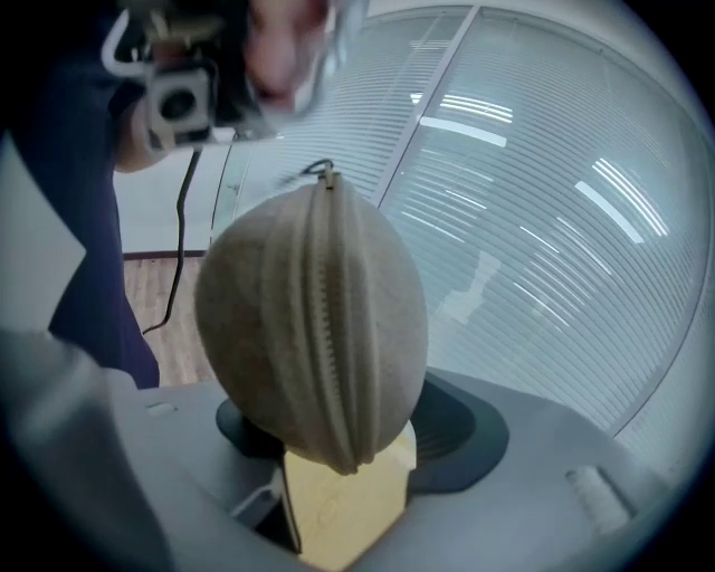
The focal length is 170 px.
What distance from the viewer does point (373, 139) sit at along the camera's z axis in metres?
0.46

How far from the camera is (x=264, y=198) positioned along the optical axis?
2.739 feet

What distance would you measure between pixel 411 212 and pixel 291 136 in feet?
2.71

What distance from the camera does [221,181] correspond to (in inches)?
56.51

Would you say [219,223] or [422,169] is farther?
[219,223]

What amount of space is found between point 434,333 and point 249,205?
124.4 cm

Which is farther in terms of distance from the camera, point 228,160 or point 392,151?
point 228,160

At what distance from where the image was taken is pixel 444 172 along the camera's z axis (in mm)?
363

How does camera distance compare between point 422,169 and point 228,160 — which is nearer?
point 422,169

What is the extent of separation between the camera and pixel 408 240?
440 millimetres

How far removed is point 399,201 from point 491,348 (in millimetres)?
458

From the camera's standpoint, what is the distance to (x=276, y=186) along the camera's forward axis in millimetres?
768

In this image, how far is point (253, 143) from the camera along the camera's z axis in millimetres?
978

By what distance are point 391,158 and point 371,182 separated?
0.315ft

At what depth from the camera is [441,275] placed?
1.321 ft

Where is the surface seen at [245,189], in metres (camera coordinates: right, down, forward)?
(-0.827, -0.698, 1.001)

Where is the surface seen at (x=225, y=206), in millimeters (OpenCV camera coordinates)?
(-1265, -748, 1272)

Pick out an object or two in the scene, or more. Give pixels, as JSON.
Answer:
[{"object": "glasses case", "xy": [314, 325]}]
